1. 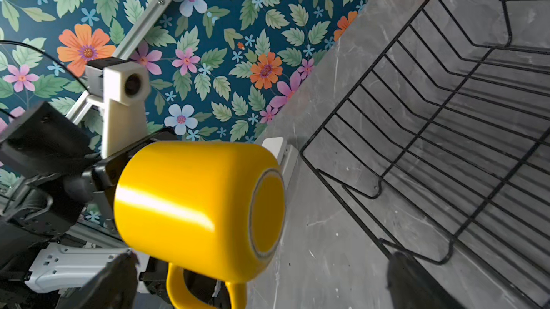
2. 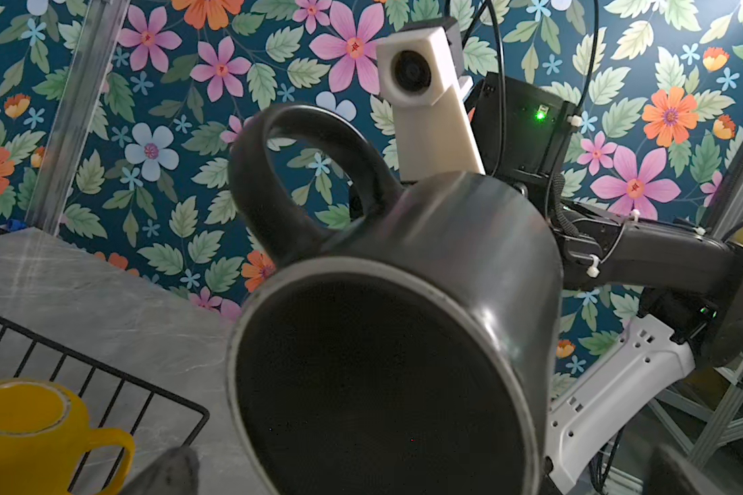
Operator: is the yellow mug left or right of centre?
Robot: Left.
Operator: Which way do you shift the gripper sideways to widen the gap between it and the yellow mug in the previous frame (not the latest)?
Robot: Right.
